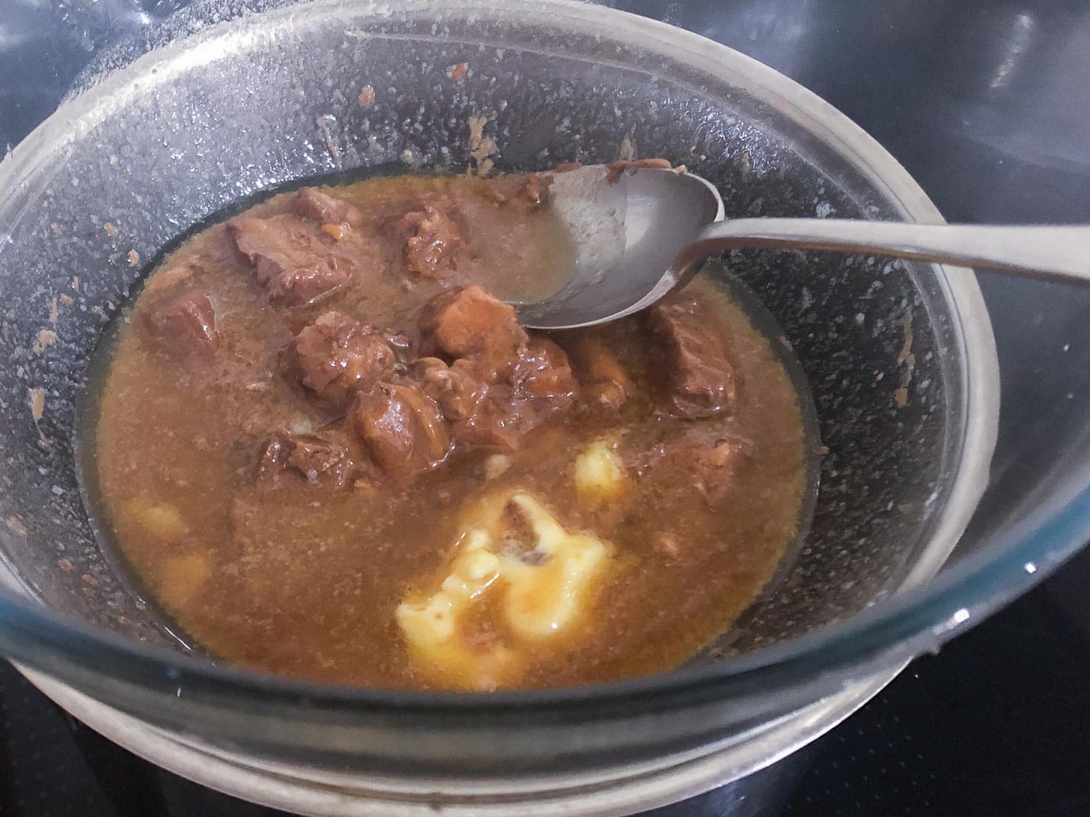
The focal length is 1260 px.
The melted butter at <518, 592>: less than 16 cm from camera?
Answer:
No.
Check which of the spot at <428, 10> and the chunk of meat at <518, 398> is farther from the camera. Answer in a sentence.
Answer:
Comparing the spot at <428, 10> with the chunk of meat at <518, 398>, the object at greater depth is the spot at <428, 10>.
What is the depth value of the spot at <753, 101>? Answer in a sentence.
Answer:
Measured from the camera, the spot at <753, 101> is 32.3 cm away.
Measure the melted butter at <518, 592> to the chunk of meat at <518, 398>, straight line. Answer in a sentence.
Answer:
A string stretched from the melted butter at <518, 592> to the chunk of meat at <518, 398> would measure 5.2 cm.
